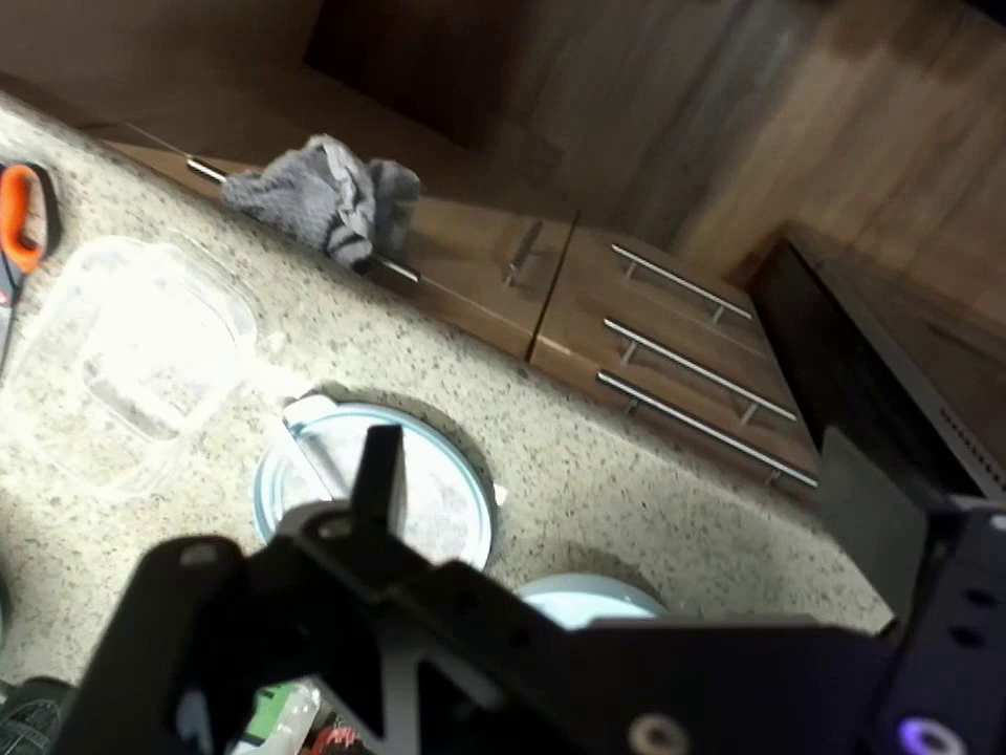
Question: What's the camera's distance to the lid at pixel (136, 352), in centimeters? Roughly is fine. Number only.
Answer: 58

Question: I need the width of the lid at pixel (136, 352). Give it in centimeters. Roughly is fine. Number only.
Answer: 15

